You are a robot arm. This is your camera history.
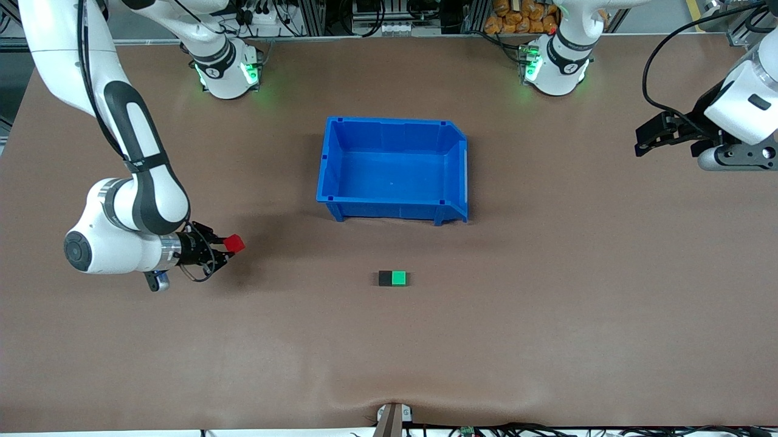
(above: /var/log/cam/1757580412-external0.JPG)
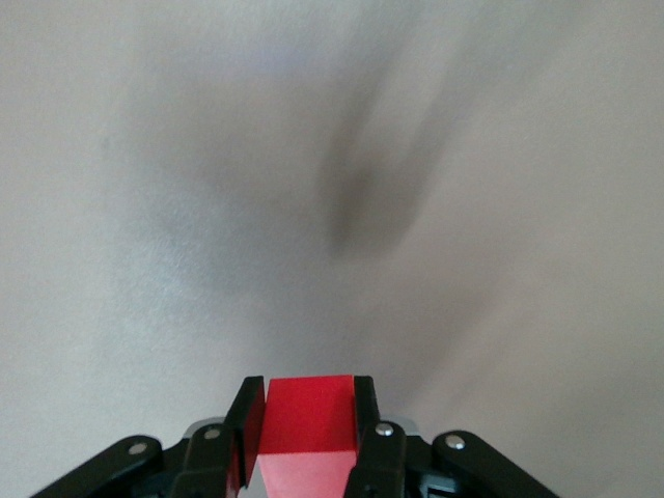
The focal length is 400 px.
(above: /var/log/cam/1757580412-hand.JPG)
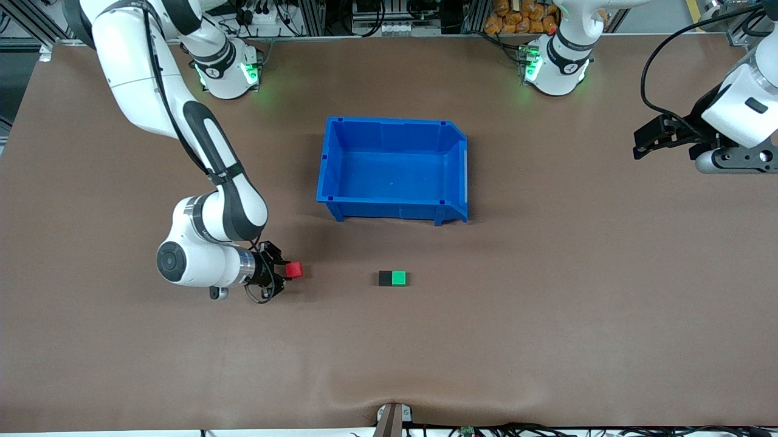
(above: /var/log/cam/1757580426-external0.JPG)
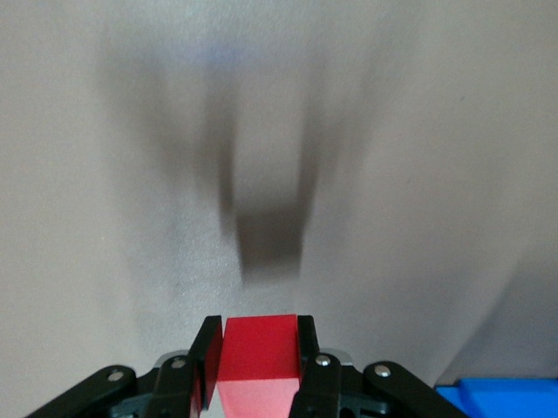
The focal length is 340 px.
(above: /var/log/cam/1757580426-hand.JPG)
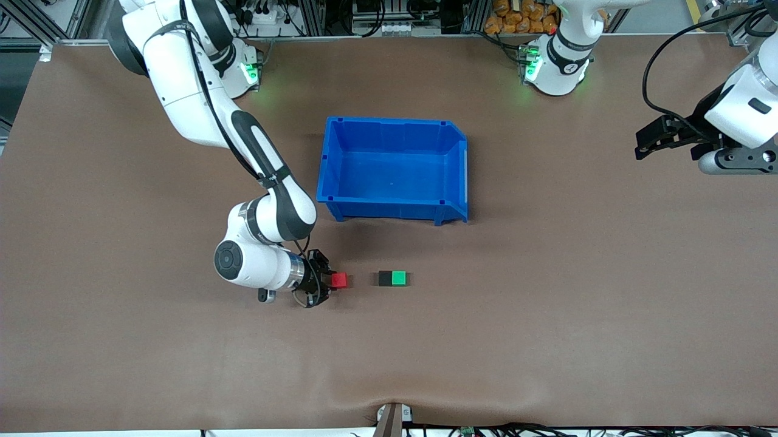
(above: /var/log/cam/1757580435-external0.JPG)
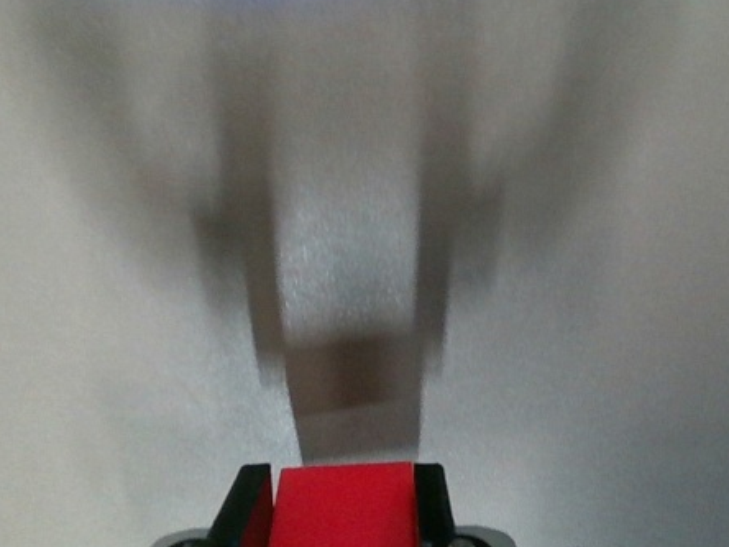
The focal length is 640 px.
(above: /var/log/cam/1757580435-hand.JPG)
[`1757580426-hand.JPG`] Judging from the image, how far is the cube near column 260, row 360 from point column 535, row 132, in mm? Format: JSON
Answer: {"estimate_mm": 193}
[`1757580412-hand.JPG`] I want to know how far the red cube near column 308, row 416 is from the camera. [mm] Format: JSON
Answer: {"estimate_mm": 146}
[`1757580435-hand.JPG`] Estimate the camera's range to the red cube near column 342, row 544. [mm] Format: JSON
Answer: {"estimate_mm": 144}
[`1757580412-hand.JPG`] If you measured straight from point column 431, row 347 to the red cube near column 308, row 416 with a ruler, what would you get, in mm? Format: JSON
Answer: {"estimate_mm": 151}
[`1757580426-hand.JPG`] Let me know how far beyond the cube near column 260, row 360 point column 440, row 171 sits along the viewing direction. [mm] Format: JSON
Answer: {"estimate_mm": 51}
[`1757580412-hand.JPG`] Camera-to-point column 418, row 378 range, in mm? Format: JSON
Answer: {"estimate_mm": 291}
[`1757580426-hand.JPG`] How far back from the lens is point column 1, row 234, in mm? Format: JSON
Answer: {"estimate_mm": 176}
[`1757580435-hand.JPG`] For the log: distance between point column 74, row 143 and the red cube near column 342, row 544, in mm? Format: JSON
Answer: {"estimate_mm": 108}
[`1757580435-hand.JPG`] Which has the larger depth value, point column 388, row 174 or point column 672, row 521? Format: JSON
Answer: {"estimate": "point column 672, row 521"}
